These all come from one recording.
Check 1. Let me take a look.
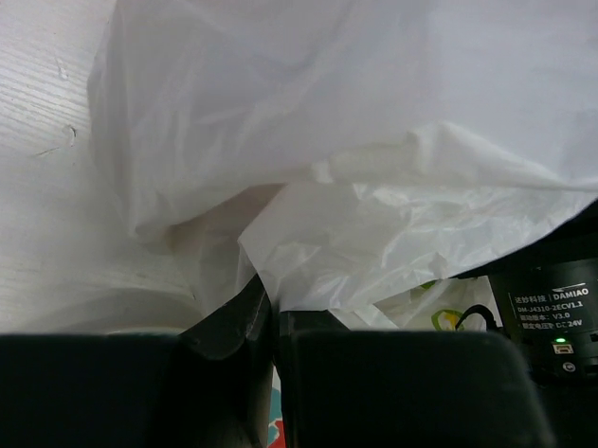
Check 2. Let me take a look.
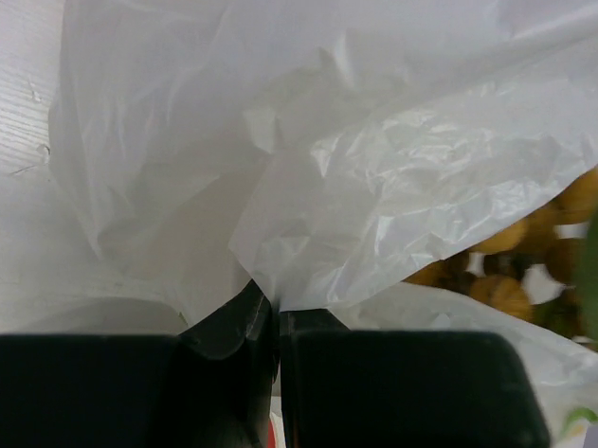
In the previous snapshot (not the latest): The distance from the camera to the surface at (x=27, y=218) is 7 in.
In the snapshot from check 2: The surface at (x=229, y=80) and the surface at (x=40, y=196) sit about 5 in from each other.
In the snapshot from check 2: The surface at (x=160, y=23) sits 8 in from the camera.
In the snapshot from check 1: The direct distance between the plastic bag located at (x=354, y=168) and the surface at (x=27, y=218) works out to 6 in.
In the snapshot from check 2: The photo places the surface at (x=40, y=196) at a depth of 7 in.
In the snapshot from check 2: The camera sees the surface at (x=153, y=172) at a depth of 8 in.
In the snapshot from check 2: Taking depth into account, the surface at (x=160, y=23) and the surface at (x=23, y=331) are 7 in apart.
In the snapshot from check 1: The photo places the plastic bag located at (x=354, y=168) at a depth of 5 in.
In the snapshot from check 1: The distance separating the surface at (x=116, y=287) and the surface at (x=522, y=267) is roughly 8 in.
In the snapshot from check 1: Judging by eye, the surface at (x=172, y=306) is 8 in from the camera.
